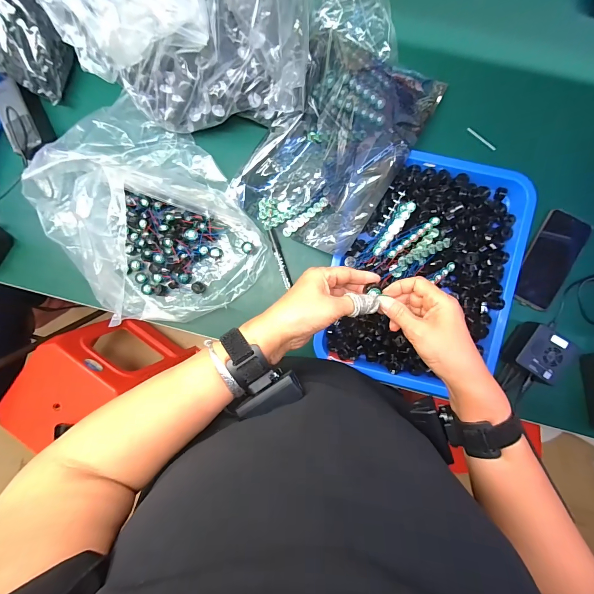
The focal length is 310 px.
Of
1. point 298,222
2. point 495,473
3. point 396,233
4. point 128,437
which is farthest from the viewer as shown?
point 298,222

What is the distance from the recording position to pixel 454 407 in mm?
329

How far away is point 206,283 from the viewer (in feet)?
1.84

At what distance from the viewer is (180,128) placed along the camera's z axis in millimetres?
518

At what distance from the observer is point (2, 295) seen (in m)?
0.80

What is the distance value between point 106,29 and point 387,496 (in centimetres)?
54.7

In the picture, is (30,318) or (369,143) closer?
(369,143)

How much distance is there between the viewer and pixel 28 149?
53.2 centimetres

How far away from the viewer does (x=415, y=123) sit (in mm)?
508

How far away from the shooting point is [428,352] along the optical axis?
317 mm

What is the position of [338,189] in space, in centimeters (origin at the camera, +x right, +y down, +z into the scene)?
(7.0, -18.2, 51.9)

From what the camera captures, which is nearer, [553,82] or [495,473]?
[495,473]

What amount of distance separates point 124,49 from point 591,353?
837mm

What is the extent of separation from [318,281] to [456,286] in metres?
0.32

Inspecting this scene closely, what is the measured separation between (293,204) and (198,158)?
0.18 metres

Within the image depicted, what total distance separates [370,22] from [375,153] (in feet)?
0.75

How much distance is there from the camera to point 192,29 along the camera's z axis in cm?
40.3

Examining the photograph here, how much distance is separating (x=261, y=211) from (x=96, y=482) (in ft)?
1.45

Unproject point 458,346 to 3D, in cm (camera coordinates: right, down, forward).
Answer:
(16.1, 4.9, 30.6)

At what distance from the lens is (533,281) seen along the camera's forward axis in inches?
20.75

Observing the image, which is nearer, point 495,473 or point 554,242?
point 495,473

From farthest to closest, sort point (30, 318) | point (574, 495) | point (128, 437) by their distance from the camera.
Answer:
1. point (574, 495)
2. point (30, 318)
3. point (128, 437)

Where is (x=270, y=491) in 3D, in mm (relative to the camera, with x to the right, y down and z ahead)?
(-16, 120, 189)
